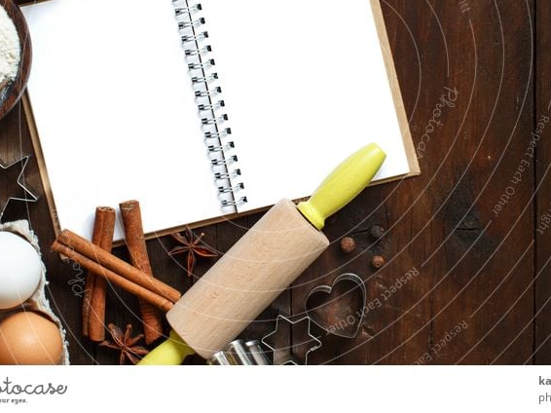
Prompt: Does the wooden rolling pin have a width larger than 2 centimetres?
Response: yes

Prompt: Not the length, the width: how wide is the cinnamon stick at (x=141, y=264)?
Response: To grasp the cinnamon stick at (x=141, y=264), the gripper must open about 1.0 centimetres.

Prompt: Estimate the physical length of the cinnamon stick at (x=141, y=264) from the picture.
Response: The longest visible dimension of the cinnamon stick at (x=141, y=264) is 8.2 centimetres.

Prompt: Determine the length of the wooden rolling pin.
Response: Physically, the wooden rolling pin is about 18.4 centimetres in length.

